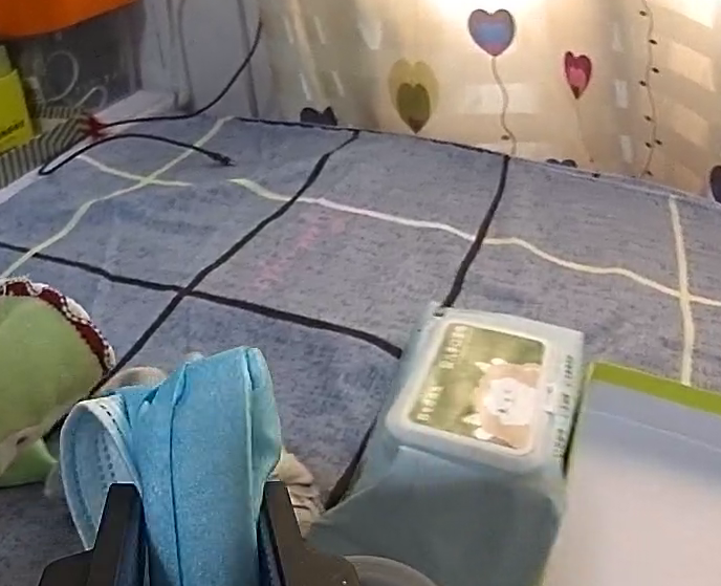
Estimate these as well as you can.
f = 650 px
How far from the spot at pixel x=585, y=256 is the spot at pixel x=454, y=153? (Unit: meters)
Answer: About 0.190m
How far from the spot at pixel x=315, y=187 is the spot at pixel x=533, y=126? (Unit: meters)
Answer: About 0.238m
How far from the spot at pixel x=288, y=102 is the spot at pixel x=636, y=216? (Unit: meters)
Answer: About 0.381m
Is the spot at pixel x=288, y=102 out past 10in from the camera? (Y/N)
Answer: Y
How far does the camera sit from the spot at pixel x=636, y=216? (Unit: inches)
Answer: About 20.7in
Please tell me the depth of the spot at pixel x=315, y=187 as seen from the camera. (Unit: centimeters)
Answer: About 56.1cm
